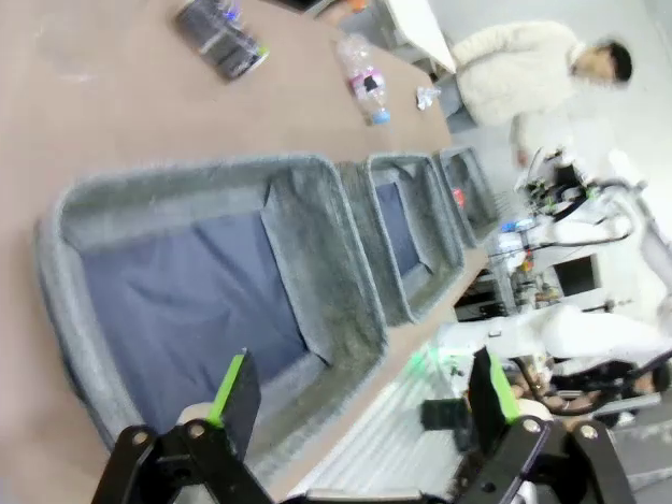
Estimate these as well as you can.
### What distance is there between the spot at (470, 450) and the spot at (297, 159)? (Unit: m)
1.056 m

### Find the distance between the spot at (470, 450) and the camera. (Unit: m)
1.024 m

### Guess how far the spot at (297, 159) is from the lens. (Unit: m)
0.351 m

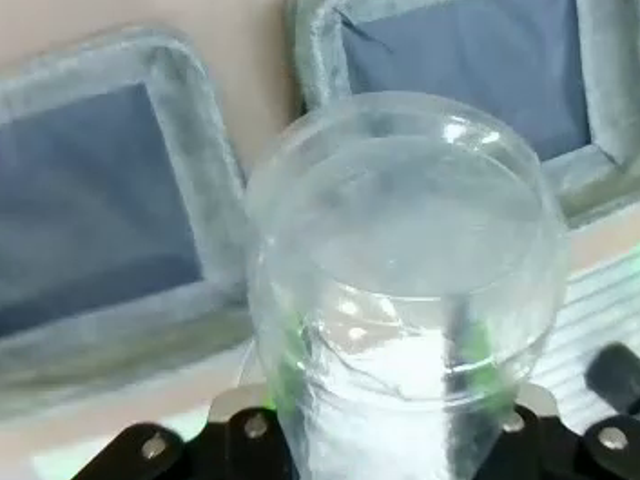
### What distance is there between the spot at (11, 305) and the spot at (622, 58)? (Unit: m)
0.537 m

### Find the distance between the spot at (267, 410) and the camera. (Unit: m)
0.114 m

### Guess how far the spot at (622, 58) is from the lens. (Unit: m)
0.499 m

